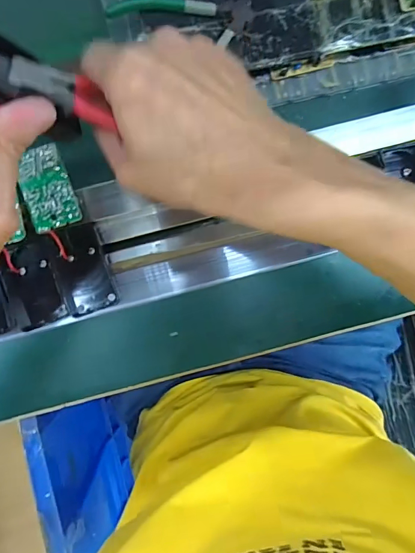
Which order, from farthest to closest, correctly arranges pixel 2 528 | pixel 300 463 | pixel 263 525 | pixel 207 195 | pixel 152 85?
pixel 2 528 > pixel 300 463 > pixel 263 525 > pixel 207 195 > pixel 152 85

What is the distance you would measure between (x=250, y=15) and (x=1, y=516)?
0.56m

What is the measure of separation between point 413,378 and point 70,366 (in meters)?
0.74

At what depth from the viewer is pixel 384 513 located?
314 mm

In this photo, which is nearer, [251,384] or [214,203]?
[214,203]

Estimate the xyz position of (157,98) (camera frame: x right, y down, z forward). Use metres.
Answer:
(-0.024, -0.083, 0.175)

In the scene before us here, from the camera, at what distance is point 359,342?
1.796 ft

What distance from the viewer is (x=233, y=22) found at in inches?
13.34

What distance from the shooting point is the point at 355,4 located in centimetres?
35.4

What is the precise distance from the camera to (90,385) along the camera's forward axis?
49.9cm

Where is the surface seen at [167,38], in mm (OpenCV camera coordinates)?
(-20, -116, 181)

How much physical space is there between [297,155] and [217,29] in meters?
0.23

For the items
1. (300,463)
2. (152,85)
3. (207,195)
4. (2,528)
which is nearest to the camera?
(152,85)

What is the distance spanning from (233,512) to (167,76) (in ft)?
1.11

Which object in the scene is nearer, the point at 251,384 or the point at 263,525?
the point at 263,525

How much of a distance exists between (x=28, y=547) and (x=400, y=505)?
0.38 metres

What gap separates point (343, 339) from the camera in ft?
1.77

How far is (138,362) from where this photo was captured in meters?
0.53

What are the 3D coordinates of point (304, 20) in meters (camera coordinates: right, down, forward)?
(0.089, -0.239, 0.351)

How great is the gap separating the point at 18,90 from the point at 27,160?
0.12 meters

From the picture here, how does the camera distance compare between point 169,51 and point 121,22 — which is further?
point 121,22

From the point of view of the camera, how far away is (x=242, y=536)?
32.4 cm

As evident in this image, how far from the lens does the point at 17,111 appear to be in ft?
0.56
